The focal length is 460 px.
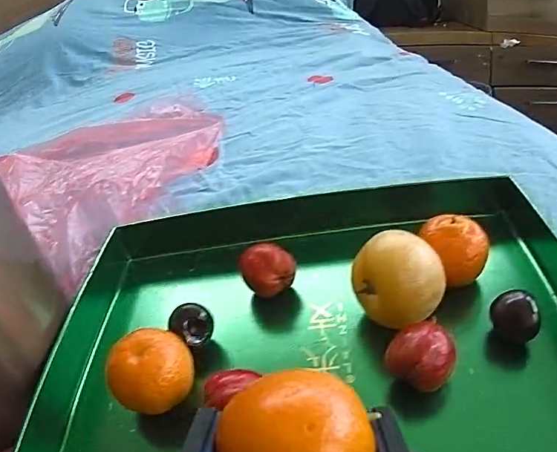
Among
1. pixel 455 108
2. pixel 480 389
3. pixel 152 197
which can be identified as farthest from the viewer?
pixel 455 108

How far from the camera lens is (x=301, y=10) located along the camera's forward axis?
1215 millimetres

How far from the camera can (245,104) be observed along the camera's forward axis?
626mm

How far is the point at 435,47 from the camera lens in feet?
4.68

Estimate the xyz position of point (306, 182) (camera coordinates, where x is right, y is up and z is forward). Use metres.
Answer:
(0.024, 0.037, 0.394)

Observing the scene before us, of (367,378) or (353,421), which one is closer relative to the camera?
(353,421)

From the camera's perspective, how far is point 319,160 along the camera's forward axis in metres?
0.42

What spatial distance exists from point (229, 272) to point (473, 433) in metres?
0.19

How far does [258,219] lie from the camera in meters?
0.33

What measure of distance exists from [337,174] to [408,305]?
0.20 meters

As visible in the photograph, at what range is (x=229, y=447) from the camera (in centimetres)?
9.2

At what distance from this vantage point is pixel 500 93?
1503 mm

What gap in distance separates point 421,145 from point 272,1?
977 millimetres

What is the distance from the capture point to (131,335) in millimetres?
218

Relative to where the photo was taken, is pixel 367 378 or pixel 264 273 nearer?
pixel 367 378

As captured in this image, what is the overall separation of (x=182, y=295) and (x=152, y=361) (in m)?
0.10

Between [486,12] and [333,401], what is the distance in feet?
5.43

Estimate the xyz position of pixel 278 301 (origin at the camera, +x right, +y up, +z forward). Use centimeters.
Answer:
(0.0, -4.6, 27.6)

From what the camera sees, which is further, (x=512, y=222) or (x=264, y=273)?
(x=512, y=222)

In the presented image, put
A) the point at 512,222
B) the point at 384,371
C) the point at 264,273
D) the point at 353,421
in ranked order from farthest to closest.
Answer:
the point at 512,222
the point at 264,273
the point at 384,371
the point at 353,421

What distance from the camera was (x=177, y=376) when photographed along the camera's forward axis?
0.677 ft

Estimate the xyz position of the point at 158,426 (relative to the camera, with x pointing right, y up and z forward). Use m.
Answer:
(-0.063, -0.101, 0.214)

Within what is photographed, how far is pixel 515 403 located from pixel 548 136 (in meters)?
0.36
